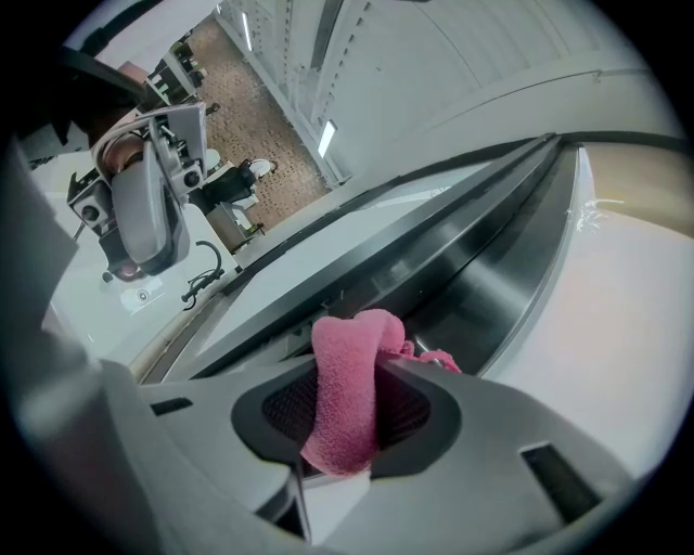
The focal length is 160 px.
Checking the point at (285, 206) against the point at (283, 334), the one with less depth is the point at (283, 334).
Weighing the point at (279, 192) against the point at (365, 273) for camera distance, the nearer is the point at (365, 273).
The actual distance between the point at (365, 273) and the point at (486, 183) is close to 23.5 centimeters.
